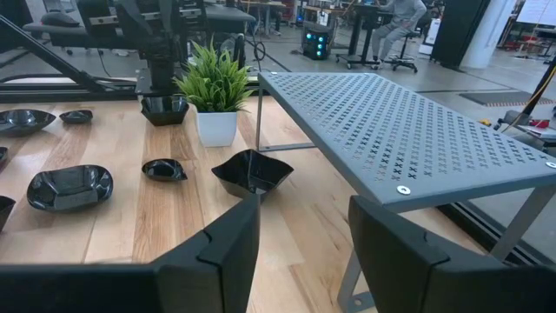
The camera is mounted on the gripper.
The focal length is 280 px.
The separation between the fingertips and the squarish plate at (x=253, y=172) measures 12.1 inches.
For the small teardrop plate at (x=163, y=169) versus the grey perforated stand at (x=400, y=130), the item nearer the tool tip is the grey perforated stand.
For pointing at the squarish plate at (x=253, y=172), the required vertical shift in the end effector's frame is down.
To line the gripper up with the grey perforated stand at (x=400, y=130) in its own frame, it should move 4.7 inches right and 0.8 inches down.
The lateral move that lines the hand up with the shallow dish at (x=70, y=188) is 10.3 inches left.
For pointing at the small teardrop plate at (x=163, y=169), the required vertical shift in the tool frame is down.
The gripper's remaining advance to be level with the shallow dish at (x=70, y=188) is 8.2 inches.
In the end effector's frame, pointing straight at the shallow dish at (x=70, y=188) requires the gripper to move down.
